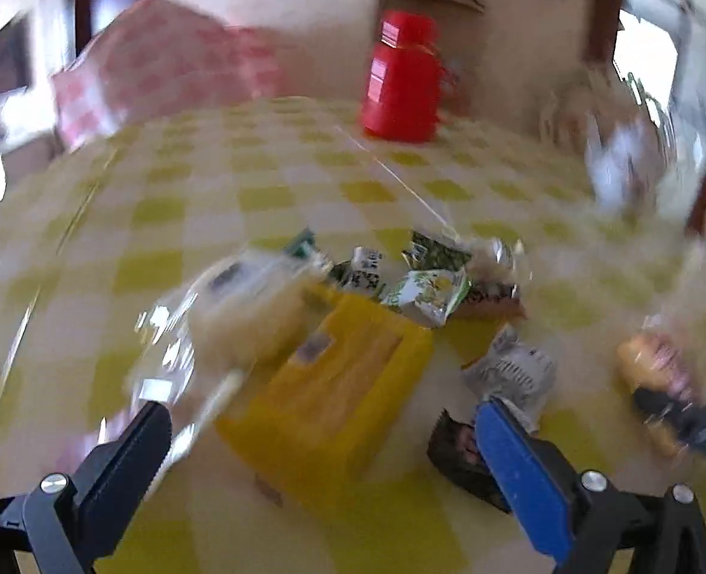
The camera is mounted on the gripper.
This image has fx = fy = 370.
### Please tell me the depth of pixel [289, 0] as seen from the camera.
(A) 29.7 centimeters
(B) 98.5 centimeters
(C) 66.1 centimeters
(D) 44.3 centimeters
(B) 98.5 centimeters

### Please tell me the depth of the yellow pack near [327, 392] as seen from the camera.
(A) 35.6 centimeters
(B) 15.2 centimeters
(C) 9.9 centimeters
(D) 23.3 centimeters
(B) 15.2 centimeters

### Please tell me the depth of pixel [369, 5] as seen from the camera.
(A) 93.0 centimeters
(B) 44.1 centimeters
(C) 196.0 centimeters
(A) 93.0 centimeters

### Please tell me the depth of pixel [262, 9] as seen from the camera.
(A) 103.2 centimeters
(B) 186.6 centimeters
(A) 103.2 centimeters

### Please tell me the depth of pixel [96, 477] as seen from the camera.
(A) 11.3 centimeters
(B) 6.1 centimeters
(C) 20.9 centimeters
(B) 6.1 centimeters

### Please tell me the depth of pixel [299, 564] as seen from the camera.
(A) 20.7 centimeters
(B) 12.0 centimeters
(B) 12.0 centimeters

